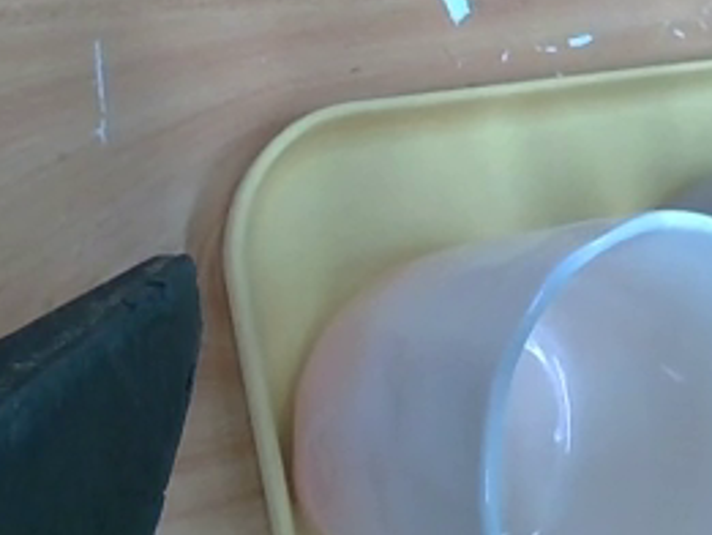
Could you estimate how far point [579, 282] is from the camera? 23 centimeters
Point [669, 418] is how far from the camera? 23 centimeters
Calculate the distance from point [530, 350] to point [113, 69]. 12 centimeters
Checking: how far is point [593, 459] from my camera right now? 25 centimeters
What is the depth value of point [353, 189]? 25 centimeters
For this image, determine the depth of point [530, 350]. 26 centimeters
Checking: how far is point [290, 17] from my camera right now? 25 centimeters
